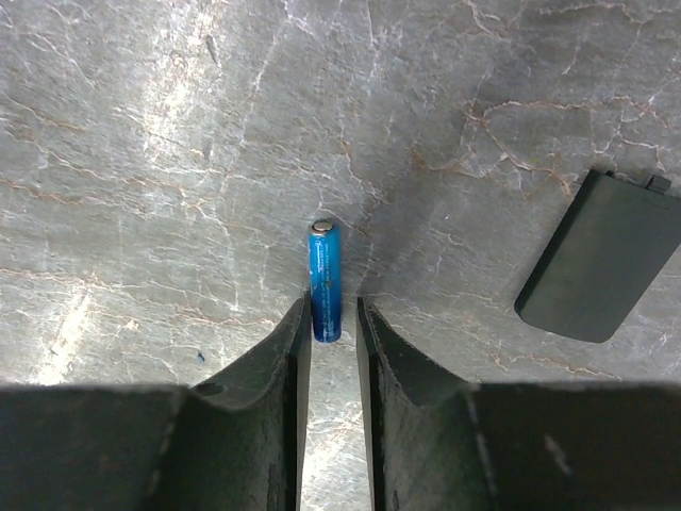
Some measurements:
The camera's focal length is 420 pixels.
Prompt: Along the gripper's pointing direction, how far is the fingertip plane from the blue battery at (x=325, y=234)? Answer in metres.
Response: 0.009 metres

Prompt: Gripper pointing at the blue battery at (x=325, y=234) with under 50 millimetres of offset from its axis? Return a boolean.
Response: True

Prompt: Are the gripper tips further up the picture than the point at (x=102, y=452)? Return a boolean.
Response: True

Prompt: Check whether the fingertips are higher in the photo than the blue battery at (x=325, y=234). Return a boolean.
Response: False

